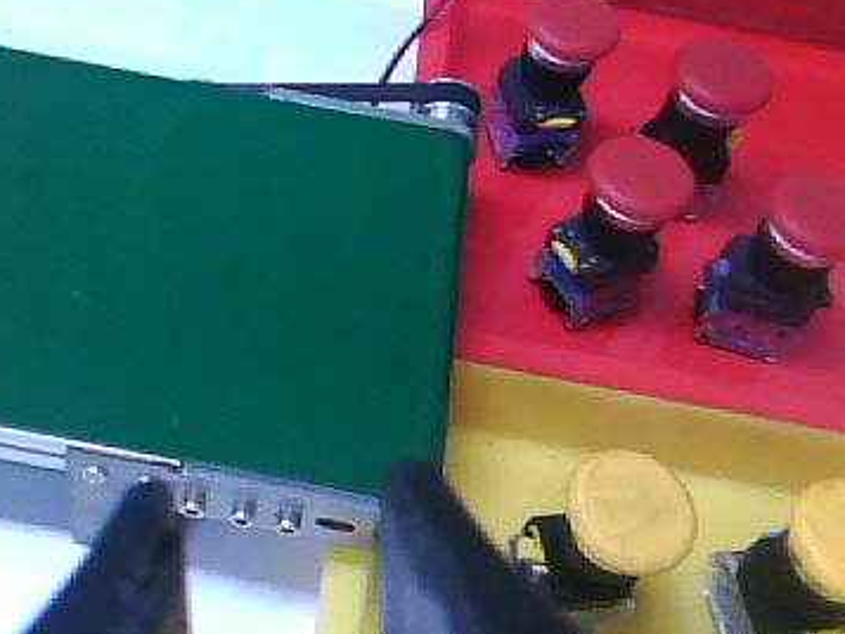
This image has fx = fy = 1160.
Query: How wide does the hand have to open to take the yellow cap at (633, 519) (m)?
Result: ~0.04 m
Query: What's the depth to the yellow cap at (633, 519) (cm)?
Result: ~34 cm
